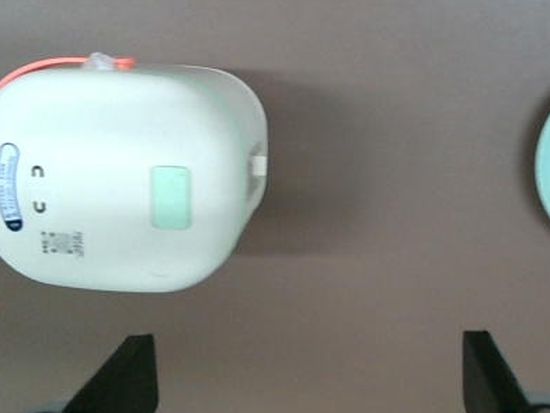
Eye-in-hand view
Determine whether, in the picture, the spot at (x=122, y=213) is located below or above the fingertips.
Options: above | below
above
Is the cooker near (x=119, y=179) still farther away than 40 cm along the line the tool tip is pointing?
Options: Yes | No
No
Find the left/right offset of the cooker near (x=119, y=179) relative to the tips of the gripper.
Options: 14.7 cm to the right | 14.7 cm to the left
14.7 cm to the left
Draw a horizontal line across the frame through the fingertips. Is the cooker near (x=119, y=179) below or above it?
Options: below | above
above
